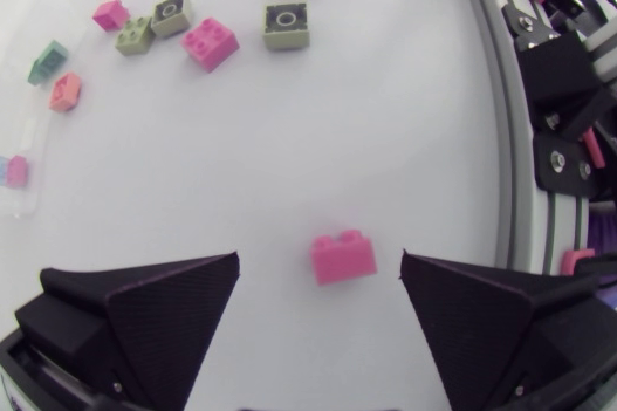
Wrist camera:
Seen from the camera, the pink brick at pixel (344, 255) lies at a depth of 13.0 cm.
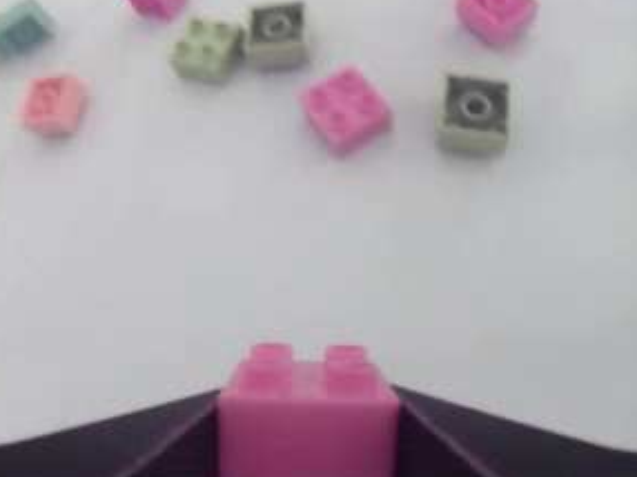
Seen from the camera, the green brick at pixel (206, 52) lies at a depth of 24.3 cm.
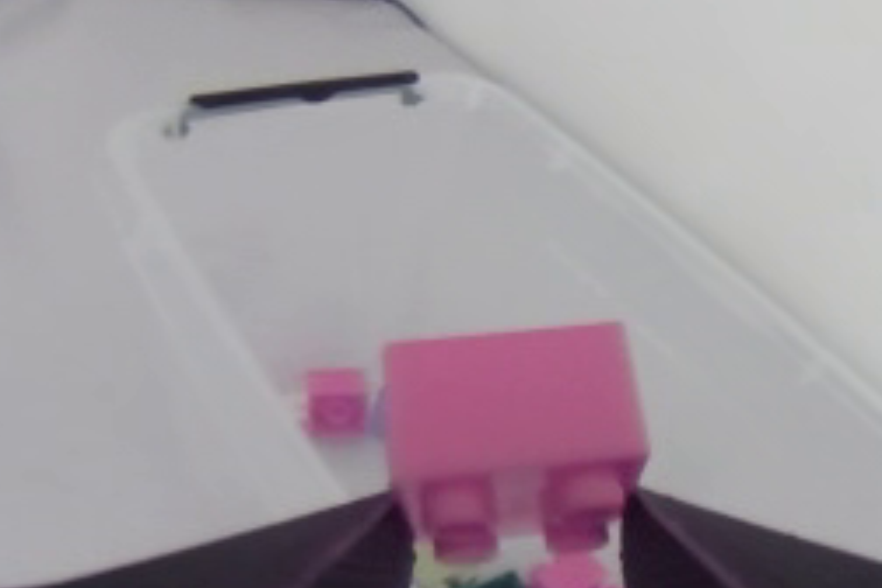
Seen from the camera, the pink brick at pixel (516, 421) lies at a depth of 9.3 cm.
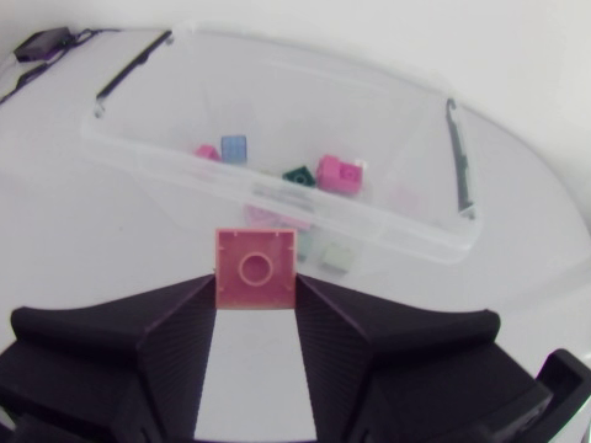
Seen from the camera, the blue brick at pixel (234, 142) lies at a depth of 33.8 cm.
